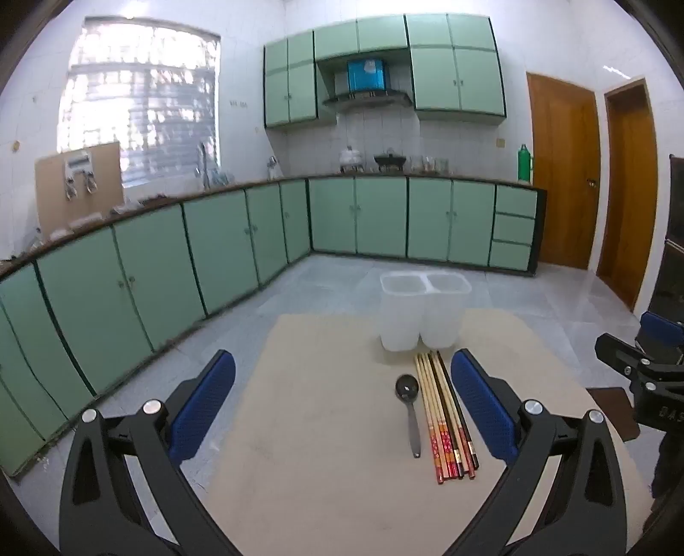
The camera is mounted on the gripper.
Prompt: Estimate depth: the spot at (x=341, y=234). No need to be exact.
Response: 2.4 meters.

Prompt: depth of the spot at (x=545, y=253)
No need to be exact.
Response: 2.2 meters.

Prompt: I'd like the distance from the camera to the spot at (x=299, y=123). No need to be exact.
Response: 2.4 meters.

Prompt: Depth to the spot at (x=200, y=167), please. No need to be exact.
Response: 1.7 meters.

